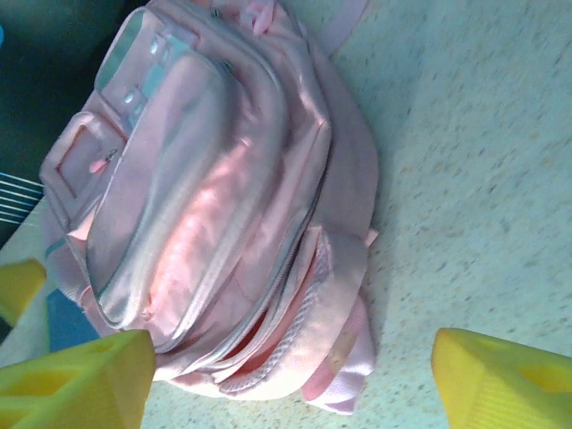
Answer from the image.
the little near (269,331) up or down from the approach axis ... down
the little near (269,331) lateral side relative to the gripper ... left
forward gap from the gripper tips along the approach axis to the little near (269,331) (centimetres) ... 9.0
